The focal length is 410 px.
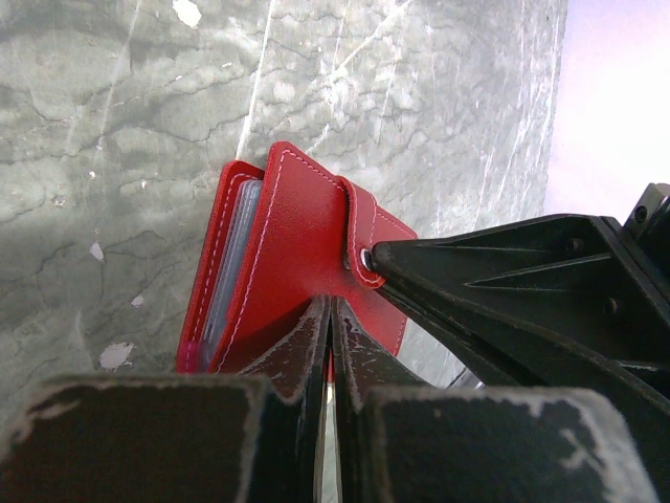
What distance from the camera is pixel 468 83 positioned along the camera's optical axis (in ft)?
0.864

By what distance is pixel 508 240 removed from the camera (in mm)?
153

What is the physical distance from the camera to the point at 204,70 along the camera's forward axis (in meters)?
0.117

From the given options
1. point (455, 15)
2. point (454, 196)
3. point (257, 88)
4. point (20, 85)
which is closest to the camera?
point (20, 85)

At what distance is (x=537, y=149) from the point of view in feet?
1.423

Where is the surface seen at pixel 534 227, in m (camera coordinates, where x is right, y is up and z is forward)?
(0.073, 0.010, 0.149)

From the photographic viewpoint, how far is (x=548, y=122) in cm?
44.9

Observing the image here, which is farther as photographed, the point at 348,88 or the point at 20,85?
the point at 348,88

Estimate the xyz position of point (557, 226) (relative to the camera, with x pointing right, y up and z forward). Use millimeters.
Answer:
(81, 10, 148)

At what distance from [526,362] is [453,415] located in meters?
0.100

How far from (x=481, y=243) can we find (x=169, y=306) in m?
0.112

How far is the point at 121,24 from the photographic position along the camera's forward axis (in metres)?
0.098

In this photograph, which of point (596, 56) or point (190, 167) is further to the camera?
point (596, 56)

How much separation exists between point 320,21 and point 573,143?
0.464m

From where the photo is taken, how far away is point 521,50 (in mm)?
340

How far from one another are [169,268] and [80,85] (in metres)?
0.051

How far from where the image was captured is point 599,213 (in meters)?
0.501

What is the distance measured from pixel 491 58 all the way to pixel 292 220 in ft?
0.779

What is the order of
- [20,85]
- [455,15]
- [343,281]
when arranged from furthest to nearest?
[455,15], [343,281], [20,85]

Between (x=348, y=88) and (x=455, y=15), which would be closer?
(x=348, y=88)

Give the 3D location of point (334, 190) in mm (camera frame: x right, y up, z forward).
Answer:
(0, 23, 149)

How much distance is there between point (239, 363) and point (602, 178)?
20.78 inches

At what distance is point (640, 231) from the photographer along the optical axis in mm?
134
